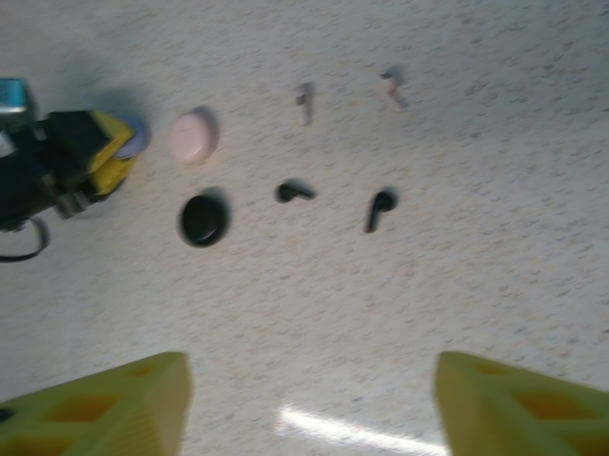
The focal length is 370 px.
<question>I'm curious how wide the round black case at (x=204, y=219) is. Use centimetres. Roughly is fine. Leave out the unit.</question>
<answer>5</answer>
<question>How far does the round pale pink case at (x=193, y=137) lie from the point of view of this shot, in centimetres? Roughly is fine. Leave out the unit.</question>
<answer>35</answer>
